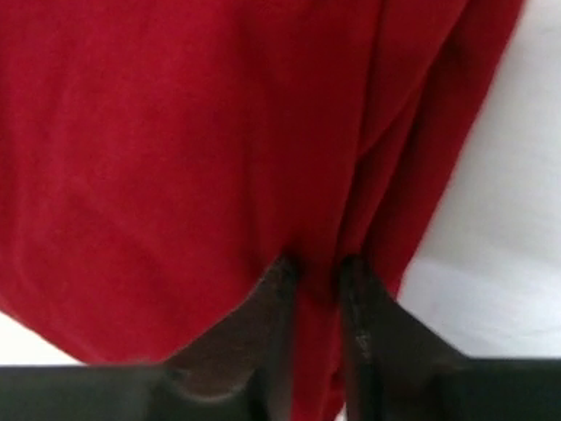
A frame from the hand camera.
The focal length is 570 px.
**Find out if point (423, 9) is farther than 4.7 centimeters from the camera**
Yep.

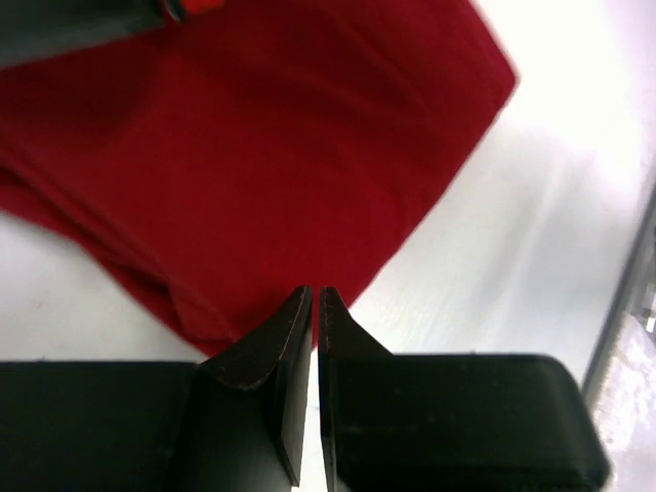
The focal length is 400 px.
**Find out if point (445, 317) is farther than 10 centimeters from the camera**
Yep.

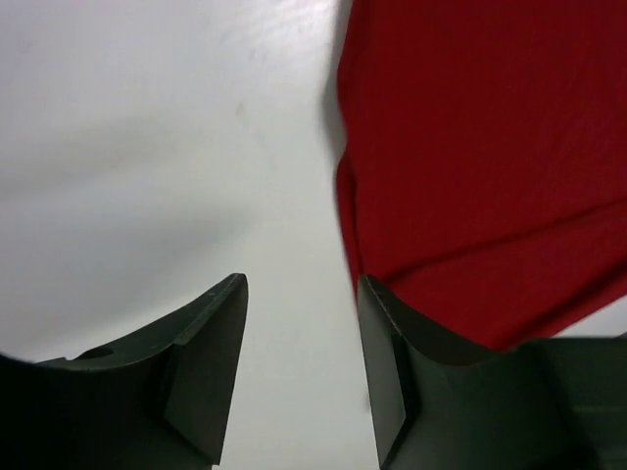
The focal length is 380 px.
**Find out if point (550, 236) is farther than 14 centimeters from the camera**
Yep.

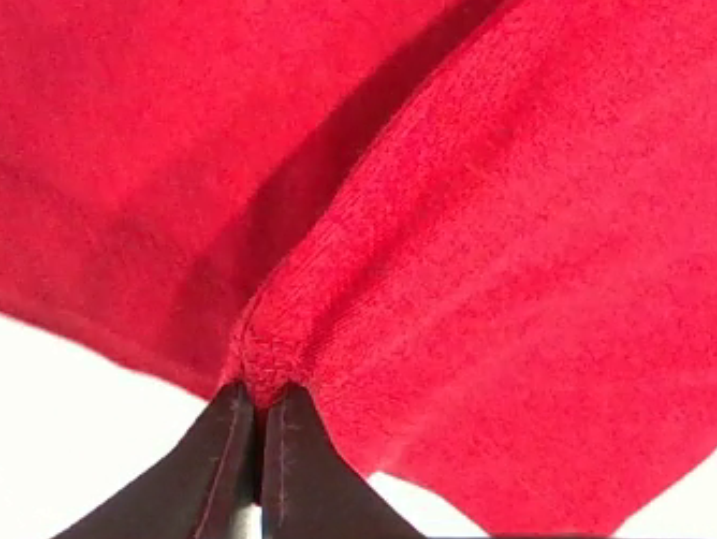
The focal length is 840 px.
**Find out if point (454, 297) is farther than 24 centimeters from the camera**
Nope.

